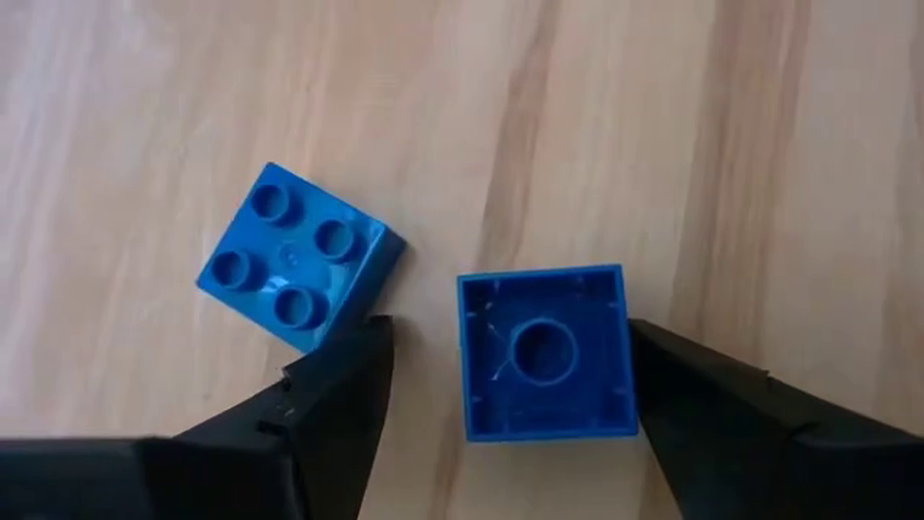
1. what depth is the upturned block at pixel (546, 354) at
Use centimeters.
8.7
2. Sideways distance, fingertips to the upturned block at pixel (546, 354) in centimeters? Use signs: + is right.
0.5
